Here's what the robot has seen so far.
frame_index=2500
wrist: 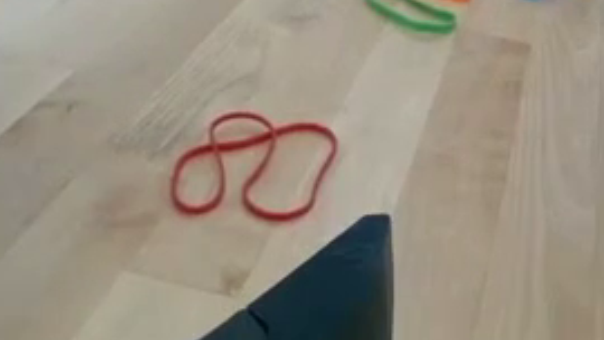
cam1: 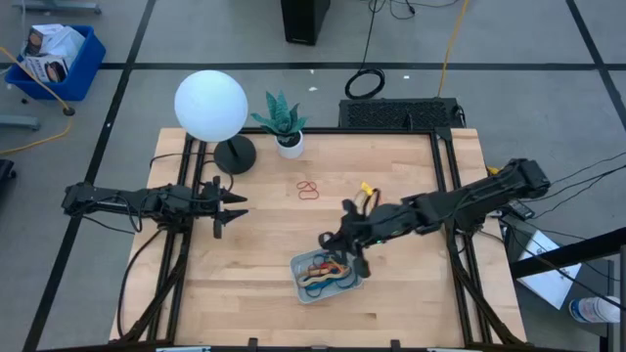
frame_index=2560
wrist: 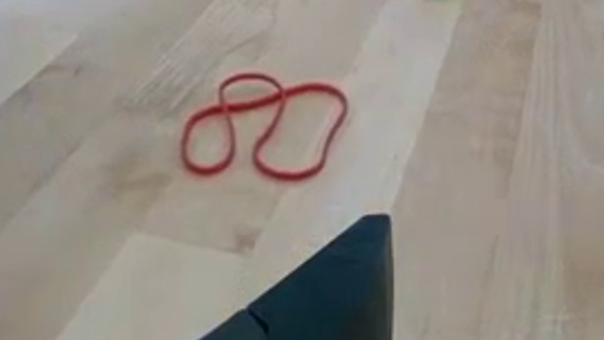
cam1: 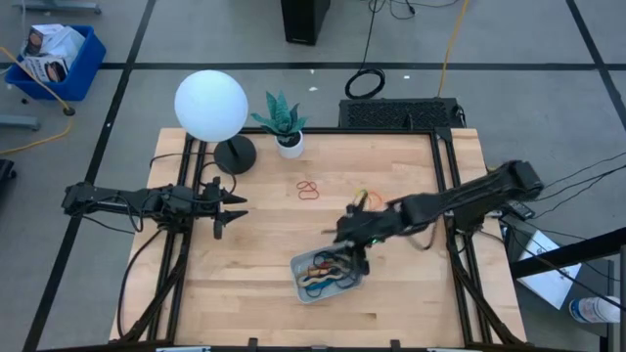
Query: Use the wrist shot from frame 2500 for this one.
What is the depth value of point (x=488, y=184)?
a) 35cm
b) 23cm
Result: a
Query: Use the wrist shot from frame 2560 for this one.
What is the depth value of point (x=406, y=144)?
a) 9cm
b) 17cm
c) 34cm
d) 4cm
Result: c
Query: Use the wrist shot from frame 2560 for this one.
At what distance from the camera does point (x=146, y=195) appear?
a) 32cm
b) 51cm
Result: a
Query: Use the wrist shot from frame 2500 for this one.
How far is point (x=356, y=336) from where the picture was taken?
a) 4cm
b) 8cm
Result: b
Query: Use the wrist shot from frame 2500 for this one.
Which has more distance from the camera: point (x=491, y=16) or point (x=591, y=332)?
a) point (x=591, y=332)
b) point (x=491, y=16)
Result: b
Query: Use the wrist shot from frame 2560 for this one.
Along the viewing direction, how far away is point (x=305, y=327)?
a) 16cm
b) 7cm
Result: b
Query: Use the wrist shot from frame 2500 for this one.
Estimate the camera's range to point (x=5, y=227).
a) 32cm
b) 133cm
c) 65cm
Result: a
